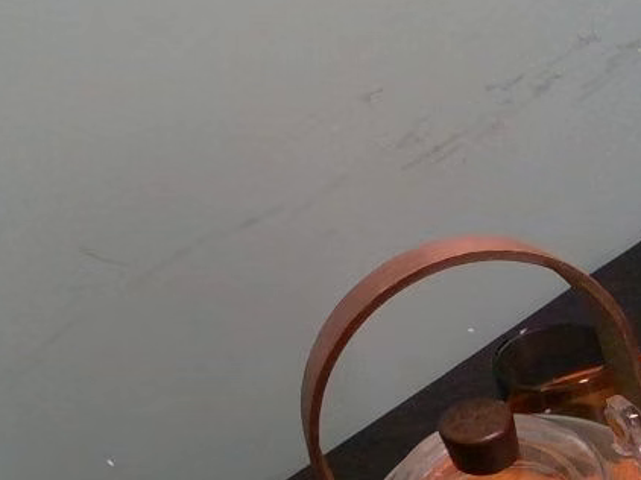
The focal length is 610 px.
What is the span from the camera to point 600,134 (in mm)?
493

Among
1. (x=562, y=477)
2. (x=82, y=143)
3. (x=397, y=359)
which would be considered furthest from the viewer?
(x=397, y=359)

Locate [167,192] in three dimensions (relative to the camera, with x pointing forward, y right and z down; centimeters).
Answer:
(38.7, -10.0, -3.1)

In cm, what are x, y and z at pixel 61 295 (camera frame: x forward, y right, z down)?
(38.0, -16.8, 3.6)

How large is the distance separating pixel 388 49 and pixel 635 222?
0.882 ft

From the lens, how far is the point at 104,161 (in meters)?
0.370

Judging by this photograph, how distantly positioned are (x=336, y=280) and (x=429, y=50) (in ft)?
0.576

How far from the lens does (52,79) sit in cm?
34.9

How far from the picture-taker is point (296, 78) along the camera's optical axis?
39.9 cm

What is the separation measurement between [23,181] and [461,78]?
1.005 feet

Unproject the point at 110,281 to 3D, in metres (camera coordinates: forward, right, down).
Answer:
(0.388, -0.138, 0.027)

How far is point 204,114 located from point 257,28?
0.065m

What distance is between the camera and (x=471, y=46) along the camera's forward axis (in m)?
0.437

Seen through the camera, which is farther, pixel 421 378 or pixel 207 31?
pixel 421 378

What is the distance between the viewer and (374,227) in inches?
17.44

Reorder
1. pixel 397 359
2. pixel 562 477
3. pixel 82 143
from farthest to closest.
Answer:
1. pixel 397 359
2. pixel 82 143
3. pixel 562 477

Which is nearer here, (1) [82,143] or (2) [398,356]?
(1) [82,143]

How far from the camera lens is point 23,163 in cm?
35.4

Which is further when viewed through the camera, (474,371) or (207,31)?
(474,371)

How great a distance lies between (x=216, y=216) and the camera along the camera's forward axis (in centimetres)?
40.1

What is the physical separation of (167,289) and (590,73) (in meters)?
0.359

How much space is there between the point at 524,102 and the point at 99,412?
38.2cm

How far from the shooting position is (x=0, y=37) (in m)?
0.335
